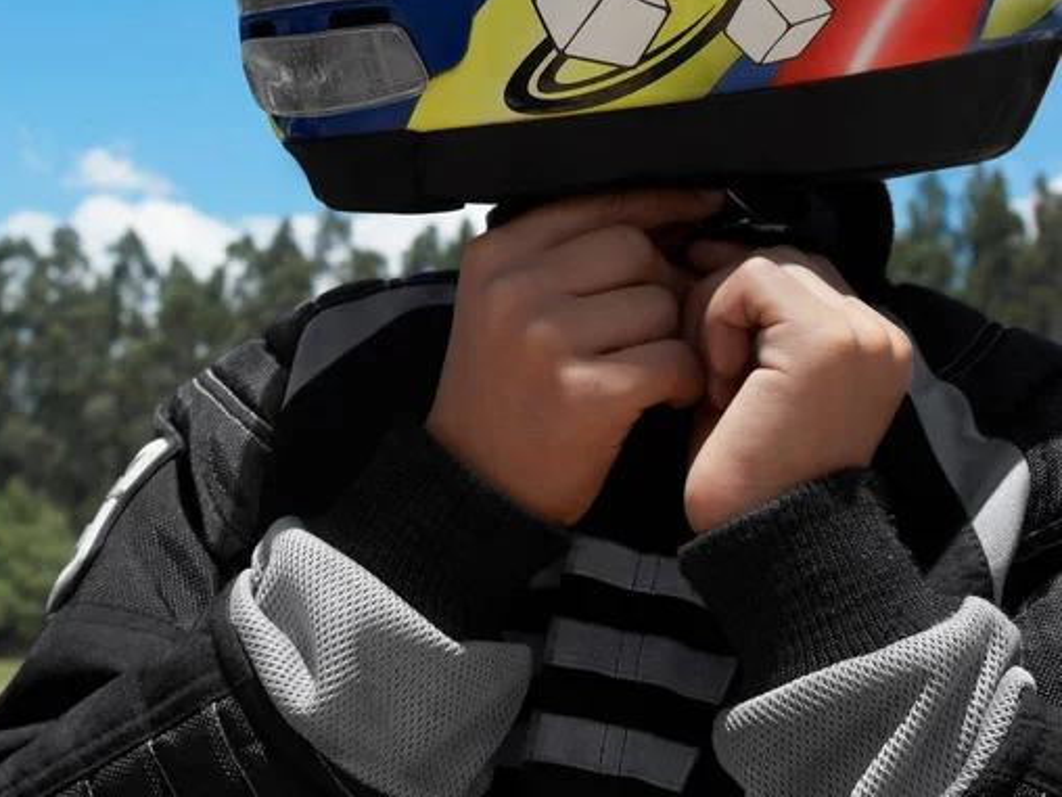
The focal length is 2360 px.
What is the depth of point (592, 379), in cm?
85.2
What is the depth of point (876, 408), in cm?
84.6
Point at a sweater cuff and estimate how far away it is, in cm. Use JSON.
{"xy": [812, 580], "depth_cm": 82.9}
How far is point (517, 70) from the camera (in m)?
0.886
